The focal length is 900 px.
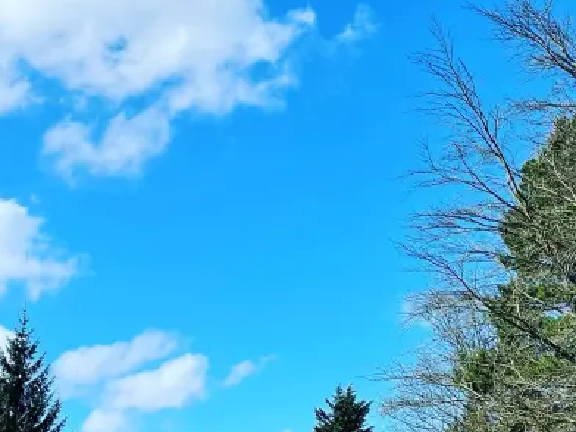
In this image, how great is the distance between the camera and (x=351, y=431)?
4622cm

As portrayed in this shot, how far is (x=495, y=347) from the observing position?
12.8m

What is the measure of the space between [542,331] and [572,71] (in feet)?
10.6

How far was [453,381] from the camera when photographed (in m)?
11.3

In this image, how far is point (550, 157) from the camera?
10.9 meters

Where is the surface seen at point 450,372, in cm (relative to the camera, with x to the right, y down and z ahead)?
(207, 201, 1147)

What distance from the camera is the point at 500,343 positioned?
12.2 metres

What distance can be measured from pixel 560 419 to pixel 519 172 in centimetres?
324

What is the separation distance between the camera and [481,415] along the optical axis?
437 inches

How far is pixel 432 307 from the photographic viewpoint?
11265 mm

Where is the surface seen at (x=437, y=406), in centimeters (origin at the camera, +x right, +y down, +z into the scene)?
(190, 243, 1142)

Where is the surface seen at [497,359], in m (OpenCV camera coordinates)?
(2.82, 1.94, 12.13)

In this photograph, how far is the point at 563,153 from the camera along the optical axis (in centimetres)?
1104

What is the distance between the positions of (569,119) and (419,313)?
298cm

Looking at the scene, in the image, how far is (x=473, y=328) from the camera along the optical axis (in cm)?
1183

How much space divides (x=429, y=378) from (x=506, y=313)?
4.05 feet

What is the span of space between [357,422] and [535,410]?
37.4 metres

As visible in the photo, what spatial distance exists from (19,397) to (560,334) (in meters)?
23.5
